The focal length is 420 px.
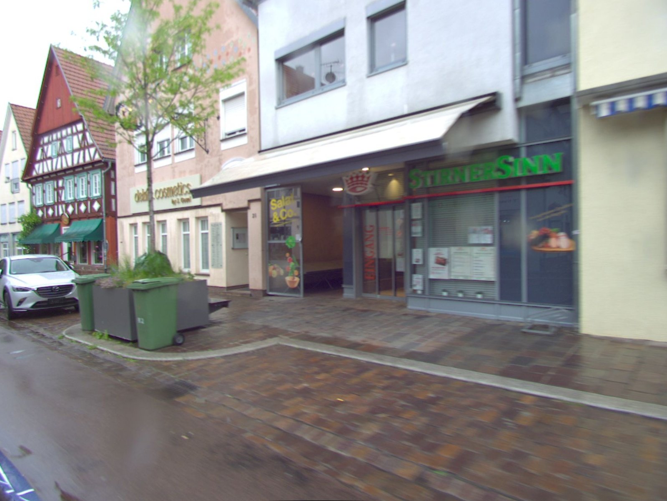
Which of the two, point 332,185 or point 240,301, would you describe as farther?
point 240,301

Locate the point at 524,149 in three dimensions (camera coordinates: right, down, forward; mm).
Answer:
(3205, -1646, 7083)

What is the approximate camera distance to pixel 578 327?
259 inches

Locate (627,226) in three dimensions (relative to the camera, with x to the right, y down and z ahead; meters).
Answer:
(4.08, -0.33, 5.91)

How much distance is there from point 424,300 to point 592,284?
117 inches

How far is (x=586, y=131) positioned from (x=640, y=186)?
104cm

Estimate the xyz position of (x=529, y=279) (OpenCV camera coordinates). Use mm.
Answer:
(3291, 481, 7100)

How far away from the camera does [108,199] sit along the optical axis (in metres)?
20.6

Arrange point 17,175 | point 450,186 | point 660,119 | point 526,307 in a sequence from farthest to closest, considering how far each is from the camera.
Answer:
point 17,175 > point 450,186 > point 526,307 > point 660,119

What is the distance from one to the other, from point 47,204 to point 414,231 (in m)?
24.7

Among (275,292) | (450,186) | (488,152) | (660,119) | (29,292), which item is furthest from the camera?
(275,292)

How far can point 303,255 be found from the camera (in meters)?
13.3

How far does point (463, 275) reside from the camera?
7937 mm

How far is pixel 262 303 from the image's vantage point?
10.9 m

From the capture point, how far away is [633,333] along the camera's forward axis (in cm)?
593

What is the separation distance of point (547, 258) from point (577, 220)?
0.84 metres

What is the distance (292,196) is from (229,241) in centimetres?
240

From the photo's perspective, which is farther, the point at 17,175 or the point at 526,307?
the point at 17,175

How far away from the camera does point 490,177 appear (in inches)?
288

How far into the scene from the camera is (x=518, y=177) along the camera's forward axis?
7.18 meters

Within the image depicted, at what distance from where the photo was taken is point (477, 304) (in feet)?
25.3

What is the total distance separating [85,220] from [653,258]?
24.0 m

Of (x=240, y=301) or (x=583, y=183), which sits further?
(x=240, y=301)
